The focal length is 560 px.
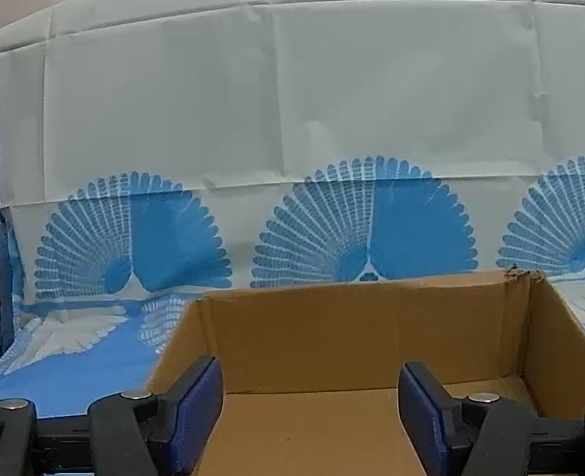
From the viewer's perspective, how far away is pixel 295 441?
41.8 centimetres

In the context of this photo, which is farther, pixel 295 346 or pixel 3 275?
pixel 3 275

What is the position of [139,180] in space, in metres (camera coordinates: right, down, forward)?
(-0.190, -0.071, 0.675)

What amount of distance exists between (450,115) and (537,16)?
17.5 centimetres

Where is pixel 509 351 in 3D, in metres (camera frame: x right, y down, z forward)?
(0.182, 0.096, 0.440)

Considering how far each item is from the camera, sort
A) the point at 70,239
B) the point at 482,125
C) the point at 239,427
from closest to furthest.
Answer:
1. the point at 239,427
2. the point at 482,125
3. the point at 70,239

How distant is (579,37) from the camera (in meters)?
0.604

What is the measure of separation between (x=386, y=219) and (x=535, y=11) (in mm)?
323

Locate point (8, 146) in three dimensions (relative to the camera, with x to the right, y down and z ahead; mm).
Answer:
(-388, -124, 691)

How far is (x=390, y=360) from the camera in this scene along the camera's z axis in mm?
454

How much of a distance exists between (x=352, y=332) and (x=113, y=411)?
36.8 centimetres

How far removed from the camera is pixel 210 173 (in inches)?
26.33

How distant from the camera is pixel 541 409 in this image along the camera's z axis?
1.299 ft

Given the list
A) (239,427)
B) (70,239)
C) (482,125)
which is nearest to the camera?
(239,427)

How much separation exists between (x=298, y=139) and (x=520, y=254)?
30.8 centimetres

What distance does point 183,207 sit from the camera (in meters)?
0.676

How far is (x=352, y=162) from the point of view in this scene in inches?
25.64

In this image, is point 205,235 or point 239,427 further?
point 205,235

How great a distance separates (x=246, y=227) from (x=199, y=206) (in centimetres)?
6.4

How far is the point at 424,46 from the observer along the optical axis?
0.626 meters

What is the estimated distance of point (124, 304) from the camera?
2.319 feet

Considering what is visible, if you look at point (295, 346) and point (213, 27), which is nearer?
point (295, 346)

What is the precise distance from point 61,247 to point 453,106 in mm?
521
